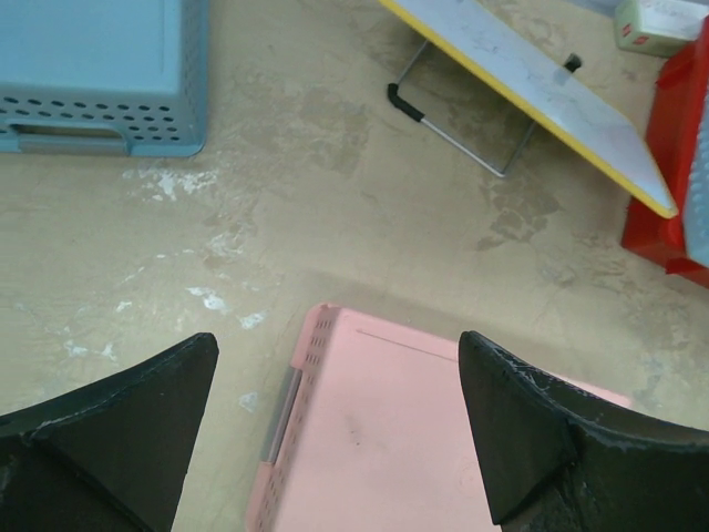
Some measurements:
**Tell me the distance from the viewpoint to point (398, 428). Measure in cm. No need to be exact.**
31 cm

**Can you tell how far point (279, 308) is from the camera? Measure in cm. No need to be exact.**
39 cm

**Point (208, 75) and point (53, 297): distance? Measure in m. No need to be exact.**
0.24 m

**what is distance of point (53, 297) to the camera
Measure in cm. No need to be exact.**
35 cm

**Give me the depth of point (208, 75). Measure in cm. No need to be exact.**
41 cm

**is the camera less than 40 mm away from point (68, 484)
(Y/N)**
N

